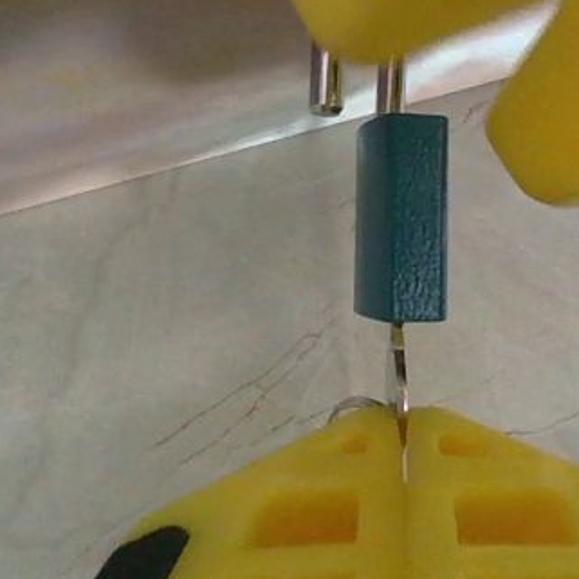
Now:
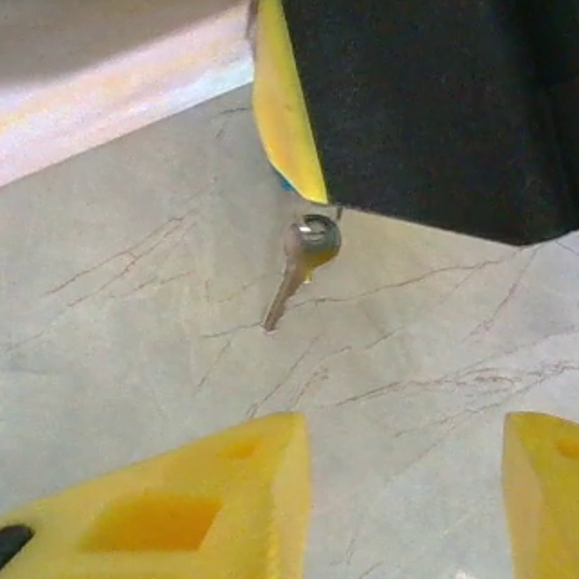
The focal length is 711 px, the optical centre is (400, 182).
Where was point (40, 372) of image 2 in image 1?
hidden
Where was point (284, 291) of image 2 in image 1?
hidden
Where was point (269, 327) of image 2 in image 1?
hidden
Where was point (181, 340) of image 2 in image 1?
hidden
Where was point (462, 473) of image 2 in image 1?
out of view
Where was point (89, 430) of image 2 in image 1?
out of view
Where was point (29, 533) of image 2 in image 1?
on the gripper
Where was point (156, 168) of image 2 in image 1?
[282, 270]
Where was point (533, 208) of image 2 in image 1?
moved
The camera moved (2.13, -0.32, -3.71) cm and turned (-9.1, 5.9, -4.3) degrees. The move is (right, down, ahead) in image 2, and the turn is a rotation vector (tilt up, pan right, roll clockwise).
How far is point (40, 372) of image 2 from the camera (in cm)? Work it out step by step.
In image 1: hidden, so can't triangulate
Estimated depth ≈ 13.4 cm
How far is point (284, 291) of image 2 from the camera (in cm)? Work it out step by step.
In image 1: hidden, so can't triangulate
Estimated depth ≈ 16.3 cm
